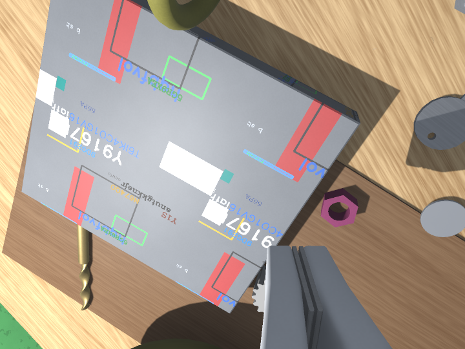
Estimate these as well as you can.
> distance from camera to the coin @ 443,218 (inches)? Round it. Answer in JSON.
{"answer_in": 7}
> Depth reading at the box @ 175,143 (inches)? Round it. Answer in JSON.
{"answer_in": 7}
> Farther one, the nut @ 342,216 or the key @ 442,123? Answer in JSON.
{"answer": "nut"}
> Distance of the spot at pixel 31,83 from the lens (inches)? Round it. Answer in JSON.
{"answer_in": 9}
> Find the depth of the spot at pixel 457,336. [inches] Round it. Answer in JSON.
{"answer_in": 9}
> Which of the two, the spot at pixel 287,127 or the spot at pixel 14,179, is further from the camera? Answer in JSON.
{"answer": "spot at pixel 14,179"}
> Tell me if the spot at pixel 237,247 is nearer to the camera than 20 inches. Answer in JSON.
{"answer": true}
